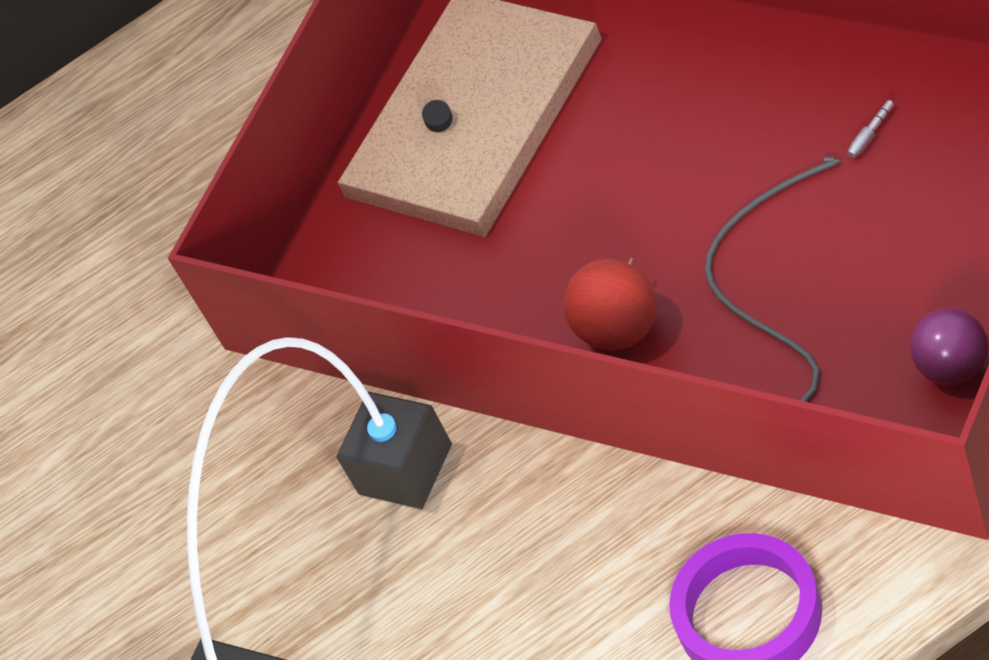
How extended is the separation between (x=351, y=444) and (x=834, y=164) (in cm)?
40.9

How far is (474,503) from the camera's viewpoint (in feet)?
6.32

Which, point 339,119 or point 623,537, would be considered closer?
point 623,537

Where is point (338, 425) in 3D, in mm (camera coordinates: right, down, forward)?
(-113, 69, 1994)

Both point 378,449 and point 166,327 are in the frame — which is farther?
point 166,327

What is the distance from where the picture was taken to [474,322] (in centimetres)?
200.9

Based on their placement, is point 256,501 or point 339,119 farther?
point 339,119

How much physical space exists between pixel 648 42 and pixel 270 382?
15.55 inches

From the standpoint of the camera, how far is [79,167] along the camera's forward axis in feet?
7.24

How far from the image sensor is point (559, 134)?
208.8cm

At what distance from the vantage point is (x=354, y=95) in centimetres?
214.5

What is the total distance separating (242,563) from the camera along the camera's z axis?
1949 millimetres

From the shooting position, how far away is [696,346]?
1.95 metres

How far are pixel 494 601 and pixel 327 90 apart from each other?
455 mm

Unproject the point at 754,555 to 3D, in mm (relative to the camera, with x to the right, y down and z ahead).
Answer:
(173, 150, 1826)

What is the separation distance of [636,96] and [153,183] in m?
0.39

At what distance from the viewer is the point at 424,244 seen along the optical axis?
6.768ft
